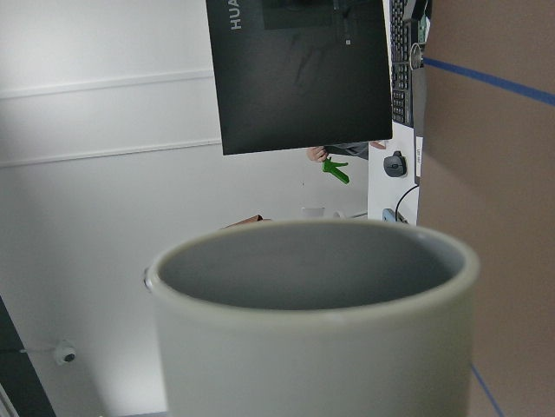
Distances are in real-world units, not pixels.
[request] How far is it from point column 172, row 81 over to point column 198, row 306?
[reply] Estimated: 2.56 m.
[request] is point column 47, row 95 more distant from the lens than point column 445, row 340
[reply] Yep
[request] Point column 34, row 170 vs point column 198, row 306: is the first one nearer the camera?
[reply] Nope
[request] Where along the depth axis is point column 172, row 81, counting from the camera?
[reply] I'd say 2.44 m.
